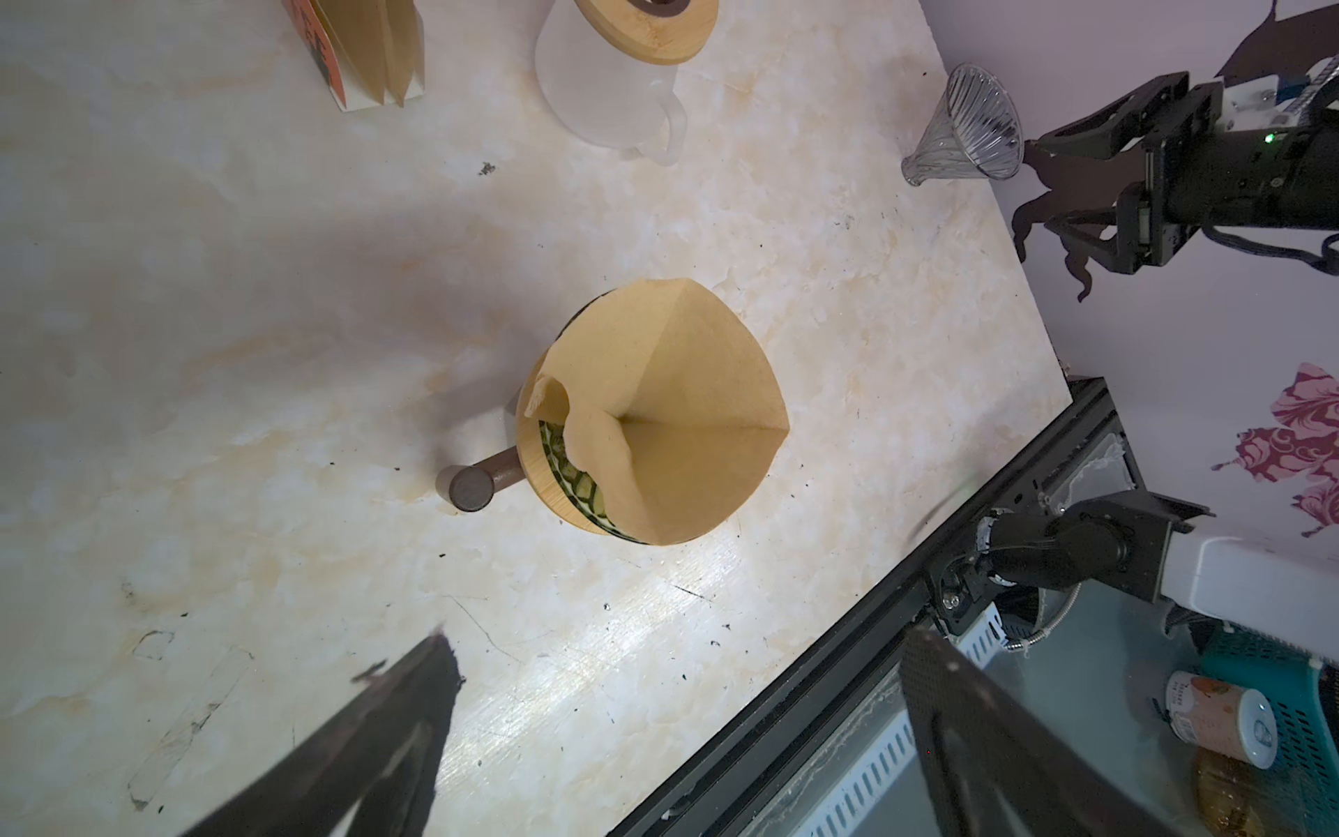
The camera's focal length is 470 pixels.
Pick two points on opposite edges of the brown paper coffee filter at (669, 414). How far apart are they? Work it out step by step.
Real size: about 9.2 cm
Endpoints: (585, 309), (741, 503)
Size in the image = sqrt((741 - 585)^2 + (503 - 309)^2) = 249 px
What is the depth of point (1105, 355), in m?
0.61
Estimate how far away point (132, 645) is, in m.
0.23
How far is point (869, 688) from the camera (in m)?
0.40
